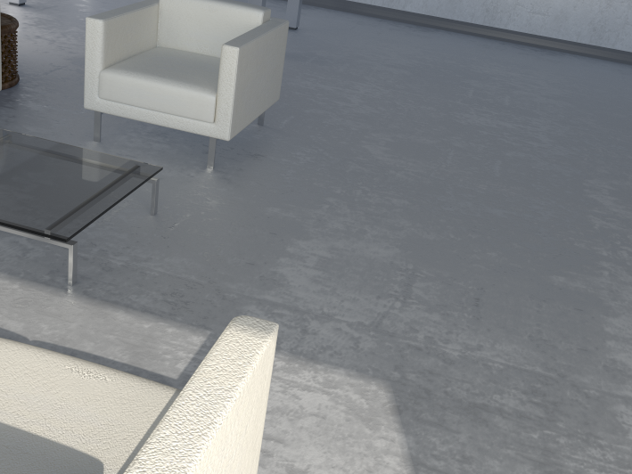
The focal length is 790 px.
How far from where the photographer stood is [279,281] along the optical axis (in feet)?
9.34

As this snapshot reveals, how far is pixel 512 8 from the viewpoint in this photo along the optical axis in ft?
24.6

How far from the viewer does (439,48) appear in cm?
691

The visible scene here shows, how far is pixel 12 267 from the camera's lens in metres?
2.66

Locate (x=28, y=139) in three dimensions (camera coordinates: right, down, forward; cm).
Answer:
(-118, -40, 320)

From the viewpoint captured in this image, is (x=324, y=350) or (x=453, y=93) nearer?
(x=324, y=350)

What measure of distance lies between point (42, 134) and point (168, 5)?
94cm

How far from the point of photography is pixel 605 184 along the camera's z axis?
429 centimetres

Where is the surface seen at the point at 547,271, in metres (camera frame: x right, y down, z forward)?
(0.94, 0.14, 3.24)

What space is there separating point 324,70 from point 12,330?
12.3ft

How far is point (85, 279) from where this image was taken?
2663 millimetres

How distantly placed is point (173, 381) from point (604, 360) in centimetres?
144

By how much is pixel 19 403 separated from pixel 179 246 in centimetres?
149

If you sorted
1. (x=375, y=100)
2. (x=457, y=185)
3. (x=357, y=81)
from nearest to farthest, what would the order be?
(x=457, y=185) < (x=375, y=100) < (x=357, y=81)

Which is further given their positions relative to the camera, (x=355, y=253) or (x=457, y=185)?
(x=457, y=185)

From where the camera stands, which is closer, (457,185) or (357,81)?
(457,185)

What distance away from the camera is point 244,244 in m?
3.06

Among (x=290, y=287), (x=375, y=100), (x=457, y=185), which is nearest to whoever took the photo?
(x=290, y=287)

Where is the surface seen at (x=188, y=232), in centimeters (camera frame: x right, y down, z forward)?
(-50, -2, 308)

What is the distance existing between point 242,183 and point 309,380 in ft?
4.74

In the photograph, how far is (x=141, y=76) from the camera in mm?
3593

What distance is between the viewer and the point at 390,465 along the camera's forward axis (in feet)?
6.81

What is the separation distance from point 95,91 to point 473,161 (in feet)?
6.64
